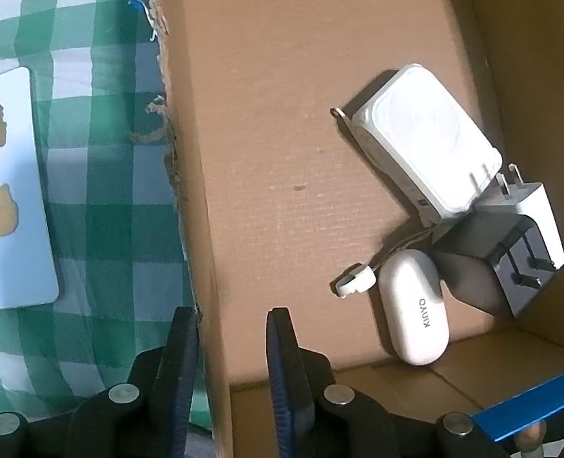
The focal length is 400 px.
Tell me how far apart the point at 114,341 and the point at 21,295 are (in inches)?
2.78

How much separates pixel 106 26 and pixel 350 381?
0.28 metres

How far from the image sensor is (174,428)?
7.2 centimetres

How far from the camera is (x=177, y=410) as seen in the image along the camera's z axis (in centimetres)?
7.6

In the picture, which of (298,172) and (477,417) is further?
(298,172)

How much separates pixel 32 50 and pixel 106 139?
9.1 centimetres

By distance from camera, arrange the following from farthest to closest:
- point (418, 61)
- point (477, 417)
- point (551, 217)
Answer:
point (418, 61) > point (551, 217) > point (477, 417)

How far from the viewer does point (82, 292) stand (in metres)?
0.23

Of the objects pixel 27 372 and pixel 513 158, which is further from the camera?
pixel 513 158

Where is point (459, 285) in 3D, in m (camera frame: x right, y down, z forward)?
(0.104, 0.033, 0.214)

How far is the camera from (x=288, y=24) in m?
0.23

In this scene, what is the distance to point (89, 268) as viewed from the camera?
22.6 cm

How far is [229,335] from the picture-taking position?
238mm

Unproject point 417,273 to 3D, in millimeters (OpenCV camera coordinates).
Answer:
(81, 27, 227)

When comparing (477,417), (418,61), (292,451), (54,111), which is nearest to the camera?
(292,451)

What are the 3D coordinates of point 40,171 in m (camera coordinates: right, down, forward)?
(-0.154, -0.037, 0.219)

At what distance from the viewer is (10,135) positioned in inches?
8.35

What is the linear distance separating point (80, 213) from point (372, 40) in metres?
0.22

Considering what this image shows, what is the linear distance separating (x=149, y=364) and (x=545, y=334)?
0.27 meters

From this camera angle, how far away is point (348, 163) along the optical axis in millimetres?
243

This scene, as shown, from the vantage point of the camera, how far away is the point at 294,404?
0.252 ft

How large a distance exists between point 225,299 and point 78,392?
127 millimetres
